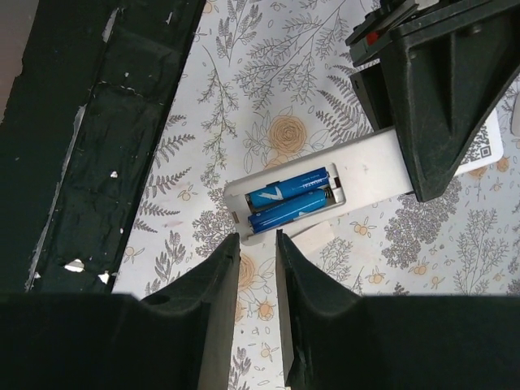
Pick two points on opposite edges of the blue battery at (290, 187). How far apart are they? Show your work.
Physical size ≈ 4.4 cm
Edge pixels: (249, 201), (328, 175)
Size in pixels = √((328 − 249)² + (201 − 175)²) = 83 px
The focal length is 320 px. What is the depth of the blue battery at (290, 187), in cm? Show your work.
Depth = focal length × physical size ÷ size in pixels = 320 × 4.4 ÷ 83 = 17.0 cm
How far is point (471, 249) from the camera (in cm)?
38.9
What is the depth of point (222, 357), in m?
0.09
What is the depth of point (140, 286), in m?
0.30
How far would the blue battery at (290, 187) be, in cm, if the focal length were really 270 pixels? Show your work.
Depth = focal length × physical size ÷ size in pixels = 270 × 4.4 ÷ 83 = 14.3 cm
